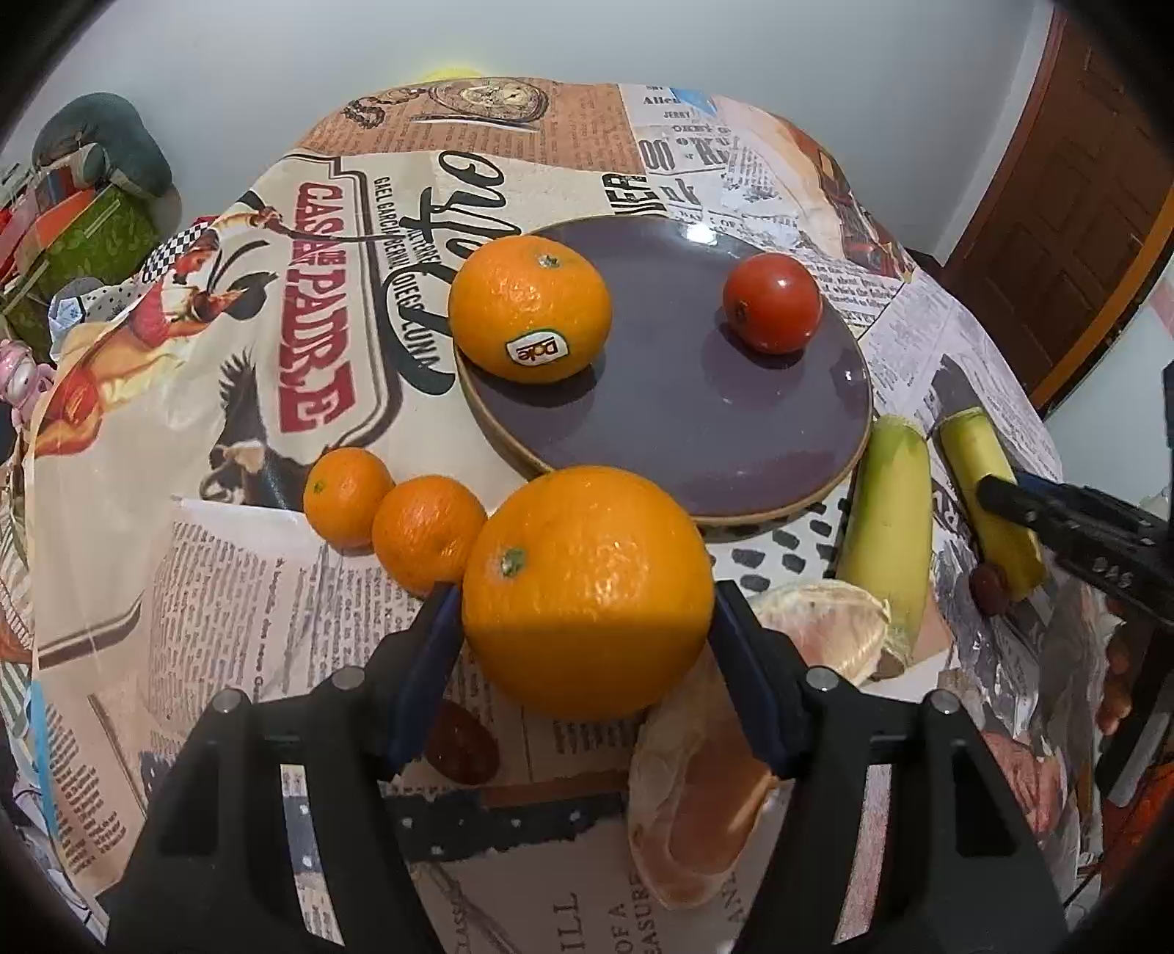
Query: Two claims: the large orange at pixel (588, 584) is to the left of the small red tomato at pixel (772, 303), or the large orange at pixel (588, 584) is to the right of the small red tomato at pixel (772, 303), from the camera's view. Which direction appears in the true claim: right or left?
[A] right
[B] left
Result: [B]
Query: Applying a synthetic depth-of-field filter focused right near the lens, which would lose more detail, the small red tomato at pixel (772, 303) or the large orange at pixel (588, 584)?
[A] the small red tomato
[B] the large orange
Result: [A]
